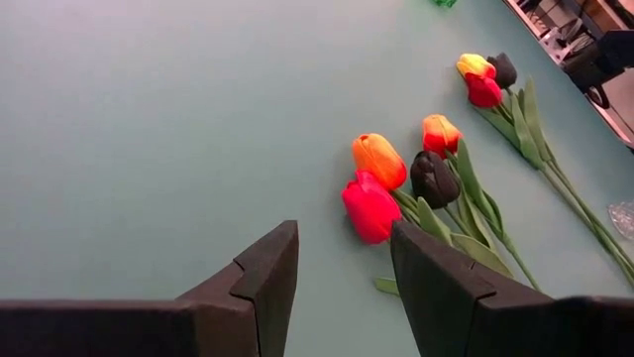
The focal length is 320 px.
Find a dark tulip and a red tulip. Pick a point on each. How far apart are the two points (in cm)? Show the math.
Dark tulip: at (434, 182), depth: about 24.5 cm
Red tulip: at (372, 209), depth: about 20.7 cm
Difference across the image: about 5.6 cm
Depth difference = 24.5 - 20.7 = 3.8 cm
Total distance = sqrt(difference across the image^2 + depth difference^2) = sqrt(5.6^2 + 3.8^2) = 6.8 cm
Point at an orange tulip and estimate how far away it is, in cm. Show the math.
Pixel: (377, 159)
Opposite edges: (354, 142), (405, 177)
Apparent span = sqrt((405 - 354)^2 + (177 - 142)^2) = 62 px
Real span: about 4.4 cm
Distance = focal length * real span / apparent span = 320 * 4.4 / 62 = 22.7 cm
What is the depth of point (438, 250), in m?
0.081
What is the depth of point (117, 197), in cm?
16.4
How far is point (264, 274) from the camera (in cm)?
6.7
